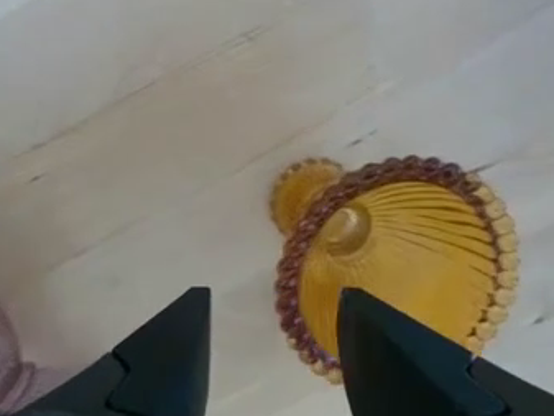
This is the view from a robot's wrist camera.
Pixel (495, 96) has a depth from the camera of 24 cm.
In this photo, of pixel (28, 188) and pixel (544, 405), the one closer to the camera is pixel (544, 405).
The camera is separated from pixel (30, 377) by 21 cm.
The vector from pixel (544, 405) to pixel (25, 369) has a length of 20 cm.
From pixel (30, 377) to pixel (495, 96) it is 23 cm.
The camera is separated from pixel (300, 74) by 22 cm.
